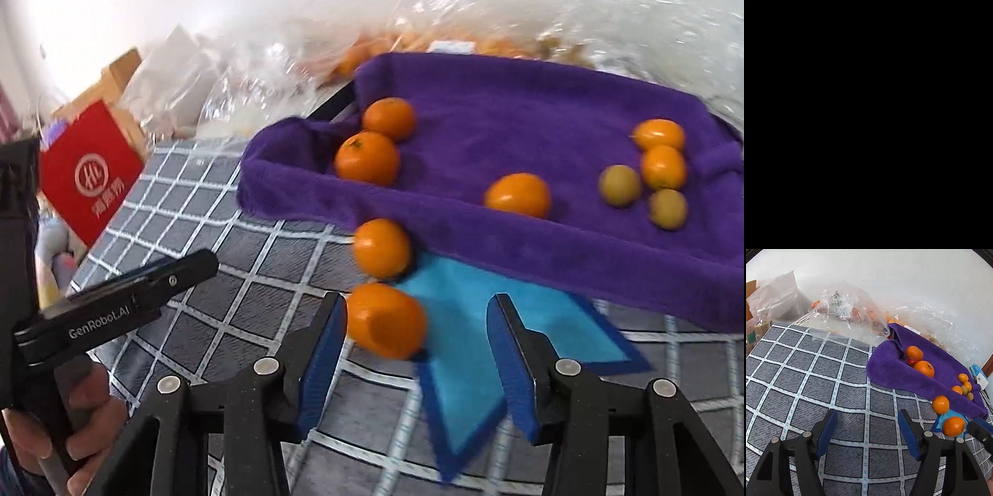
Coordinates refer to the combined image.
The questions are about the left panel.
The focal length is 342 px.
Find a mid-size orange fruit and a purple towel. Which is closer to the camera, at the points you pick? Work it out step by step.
Mid-size orange fruit: pixel (518, 194), depth ≈ 17.6 cm
Purple towel: pixel (521, 126), depth ≈ 26.4 cm
Compare the depths: 17.6 < 26.4
Answer: mid-size orange fruit
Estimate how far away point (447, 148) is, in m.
0.252
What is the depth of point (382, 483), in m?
0.109
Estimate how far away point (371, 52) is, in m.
0.381
